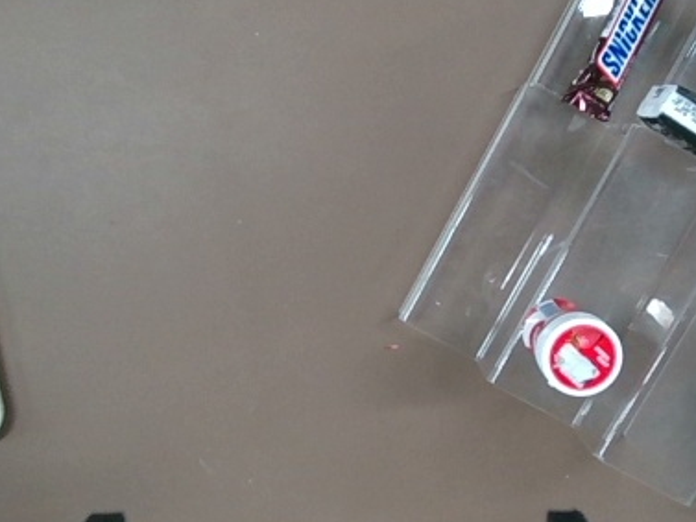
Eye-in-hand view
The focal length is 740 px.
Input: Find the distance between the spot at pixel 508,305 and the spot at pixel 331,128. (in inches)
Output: around 8in
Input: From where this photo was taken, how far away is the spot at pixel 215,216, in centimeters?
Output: around 63cm
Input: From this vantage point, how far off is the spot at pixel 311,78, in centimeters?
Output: around 61cm
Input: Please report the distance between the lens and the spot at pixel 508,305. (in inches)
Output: around 24in
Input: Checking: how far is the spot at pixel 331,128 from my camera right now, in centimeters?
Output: around 62cm
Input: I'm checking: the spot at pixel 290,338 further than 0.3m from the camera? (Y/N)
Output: Y
